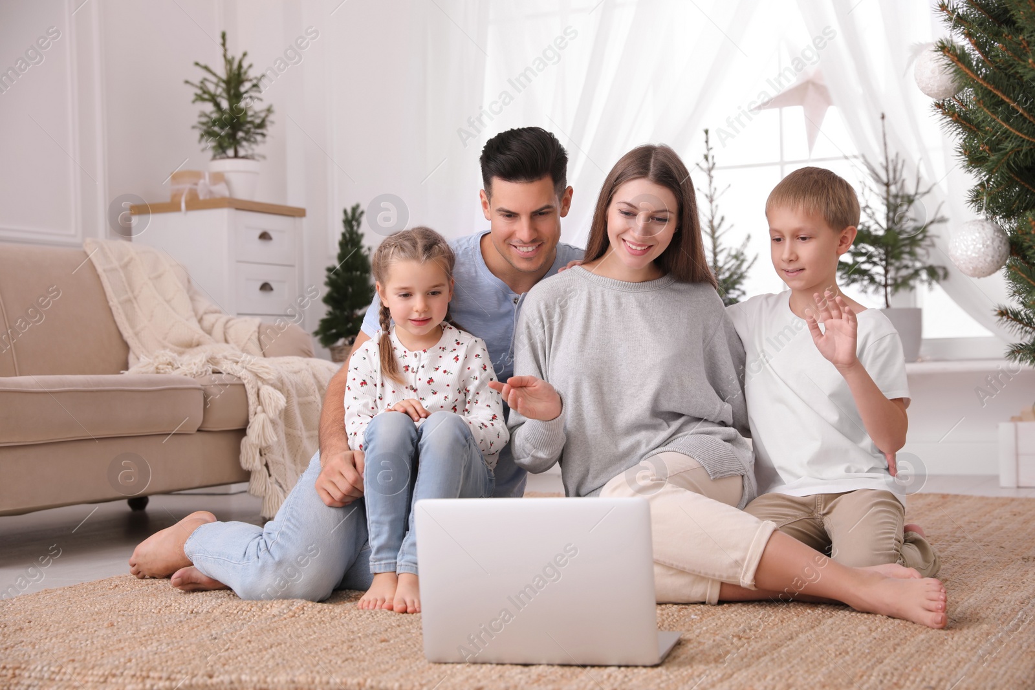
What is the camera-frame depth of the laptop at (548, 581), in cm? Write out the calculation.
Edge pixels: (422, 633), (679, 633)
True size parallel to the image plane ≈ 28.1 cm
Size in pixels = 679 - 422 = 257 px
Focal length ≈ 940 px
Distance = focal length * true size / size in pixels = 940 * 28.1 / 257 = 102.8 cm
